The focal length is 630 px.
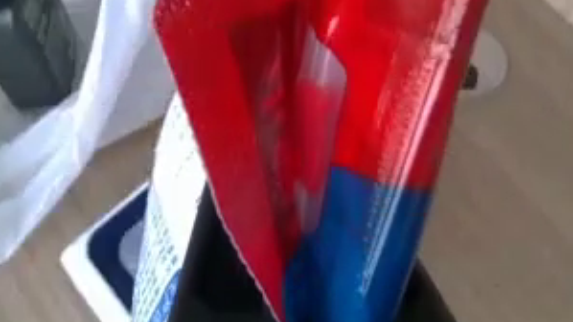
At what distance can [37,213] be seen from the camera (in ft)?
1.071

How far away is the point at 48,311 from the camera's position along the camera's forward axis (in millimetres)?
346

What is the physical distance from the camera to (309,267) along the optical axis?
2.77 inches

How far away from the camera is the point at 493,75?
42.3 centimetres

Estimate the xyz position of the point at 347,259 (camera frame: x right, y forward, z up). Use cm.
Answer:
(0.6, 6.6, -1.0)

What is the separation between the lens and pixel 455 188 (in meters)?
0.389

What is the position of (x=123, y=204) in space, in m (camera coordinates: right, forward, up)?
(-0.082, 0.311, -0.022)

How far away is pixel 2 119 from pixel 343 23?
14.87 inches

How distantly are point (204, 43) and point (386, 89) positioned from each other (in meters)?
0.018

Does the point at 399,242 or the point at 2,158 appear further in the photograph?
the point at 2,158

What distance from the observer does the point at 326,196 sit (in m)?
0.068

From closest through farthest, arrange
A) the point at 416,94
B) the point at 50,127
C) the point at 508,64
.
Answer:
the point at 416,94
the point at 50,127
the point at 508,64

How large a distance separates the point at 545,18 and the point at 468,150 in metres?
0.120

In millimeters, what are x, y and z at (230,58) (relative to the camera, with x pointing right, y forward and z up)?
(-6, 65, 11)

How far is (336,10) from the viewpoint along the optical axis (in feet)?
0.214

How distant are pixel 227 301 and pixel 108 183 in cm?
32.3

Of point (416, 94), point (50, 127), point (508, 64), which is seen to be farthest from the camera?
point (508, 64)

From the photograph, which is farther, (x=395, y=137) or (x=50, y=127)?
(x=50, y=127)

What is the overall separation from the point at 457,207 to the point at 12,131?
10.99 inches

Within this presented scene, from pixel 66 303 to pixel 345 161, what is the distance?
12.67 inches

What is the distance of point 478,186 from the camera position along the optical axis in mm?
390

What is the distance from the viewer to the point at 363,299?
0.065 m
